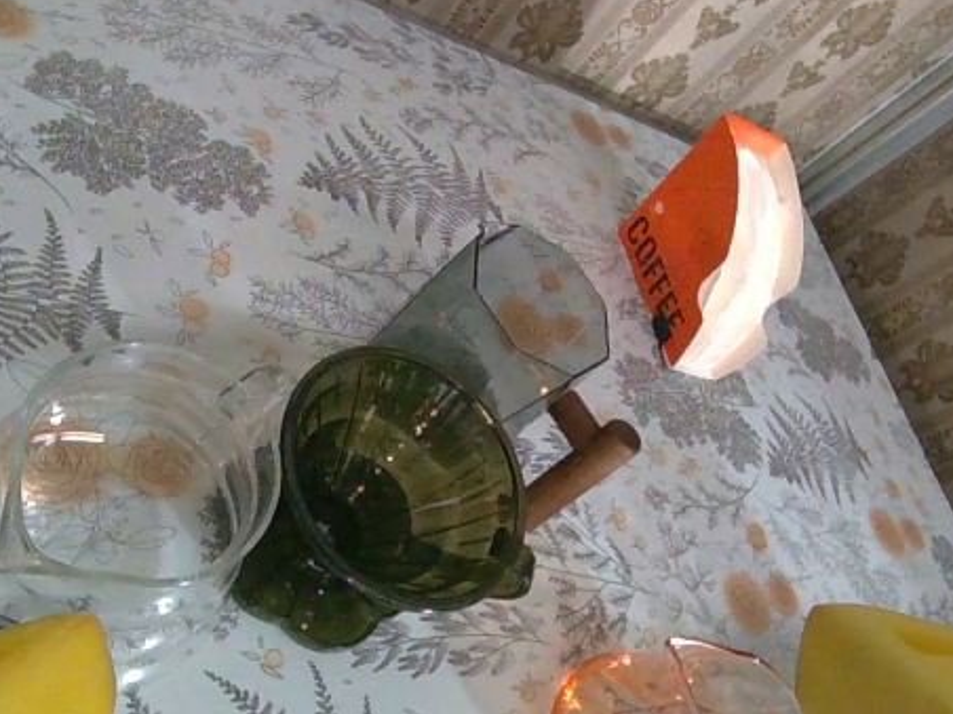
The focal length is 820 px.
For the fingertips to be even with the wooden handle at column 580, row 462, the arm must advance 24.8 cm.
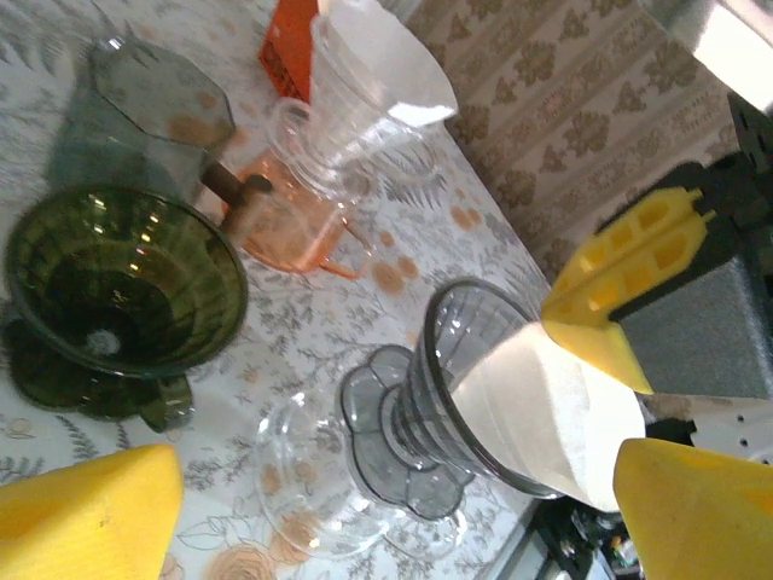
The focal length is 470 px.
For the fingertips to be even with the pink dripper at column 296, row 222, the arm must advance 27.5 cm.
